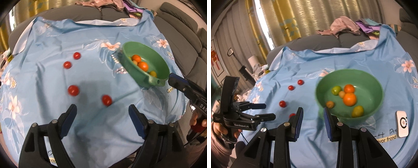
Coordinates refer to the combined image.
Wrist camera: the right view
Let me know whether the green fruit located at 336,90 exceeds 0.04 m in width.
no
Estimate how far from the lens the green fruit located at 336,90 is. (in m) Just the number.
0.279
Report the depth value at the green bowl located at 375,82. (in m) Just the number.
0.197
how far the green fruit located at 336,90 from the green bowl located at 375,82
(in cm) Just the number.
14.3
